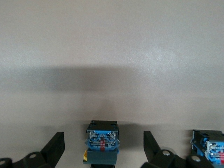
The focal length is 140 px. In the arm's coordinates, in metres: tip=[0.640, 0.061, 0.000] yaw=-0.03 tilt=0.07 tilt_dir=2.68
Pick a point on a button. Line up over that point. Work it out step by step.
Button: at (103, 134)
Spot straight below the gripper: (103, 133)
Offset right in the image: about 0.003 m
Offset up in the image: about 0.011 m
Image right, in the arm's axes = (cos(yaw), sin(yaw)) = (cos(-0.03), sin(-0.03)) = (1.000, -0.030)
Image up, in the arm's axes = (-sin(yaw), cos(yaw)) = (0.030, 1.000)
Move = offset right * image right + offset up * image up = 0.003 * (1.000, -0.030) + 0.011 * (0.030, 1.000) = (0.003, 0.011) m
Goal = tip + move = (0.640, 0.061) + (0.003, 0.011) = (0.643, 0.072) m
Distance to move = sqrt(0.003^2 + 0.011^2) = 0.011 m
Lined up before the move (within 0.02 m)? 0.011 < 0.02, so yes
